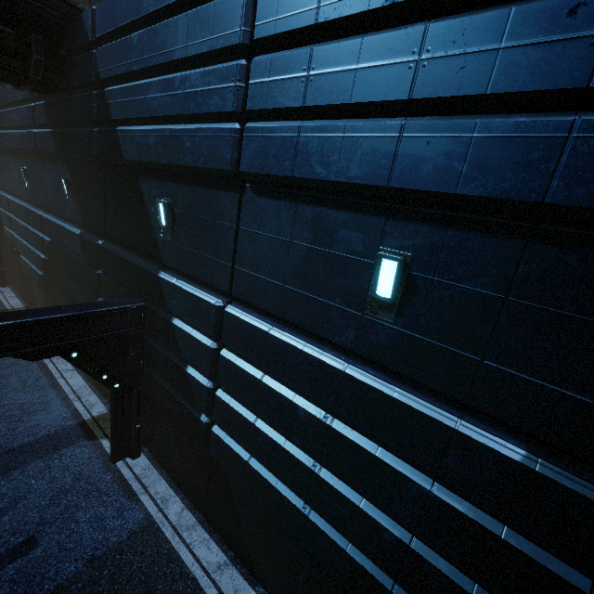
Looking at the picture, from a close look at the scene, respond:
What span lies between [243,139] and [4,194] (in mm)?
19564

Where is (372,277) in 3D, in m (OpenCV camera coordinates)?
(0.99, -0.25, 3.88)

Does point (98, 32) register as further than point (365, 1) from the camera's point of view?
Yes

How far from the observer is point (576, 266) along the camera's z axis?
9.10 ft

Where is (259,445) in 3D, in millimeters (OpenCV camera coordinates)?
(-706, 2782, 5582)

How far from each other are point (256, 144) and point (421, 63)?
8.23ft

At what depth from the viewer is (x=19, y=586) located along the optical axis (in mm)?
5828

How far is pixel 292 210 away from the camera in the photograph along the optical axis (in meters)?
4.70

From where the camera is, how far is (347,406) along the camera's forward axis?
4.27 meters

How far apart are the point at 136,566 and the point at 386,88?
9.87m

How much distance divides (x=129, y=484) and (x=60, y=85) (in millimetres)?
12097

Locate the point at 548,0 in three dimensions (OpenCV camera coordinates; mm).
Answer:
(2135, -2521, 2525)

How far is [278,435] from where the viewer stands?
5324 millimetres

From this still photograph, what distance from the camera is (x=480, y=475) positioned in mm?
3307

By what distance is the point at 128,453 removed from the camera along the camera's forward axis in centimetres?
888

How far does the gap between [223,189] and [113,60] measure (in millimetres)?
4977

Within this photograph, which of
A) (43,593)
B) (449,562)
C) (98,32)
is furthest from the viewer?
(98,32)

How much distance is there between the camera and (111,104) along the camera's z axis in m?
7.49

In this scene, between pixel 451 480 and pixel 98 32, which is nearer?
pixel 451 480

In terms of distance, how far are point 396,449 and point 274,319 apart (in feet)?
9.18

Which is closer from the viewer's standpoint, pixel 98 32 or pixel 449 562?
pixel 449 562

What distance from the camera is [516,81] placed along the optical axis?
2.71 m

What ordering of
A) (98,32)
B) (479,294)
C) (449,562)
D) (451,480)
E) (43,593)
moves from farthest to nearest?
(98,32) > (43,593) > (449,562) > (451,480) > (479,294)
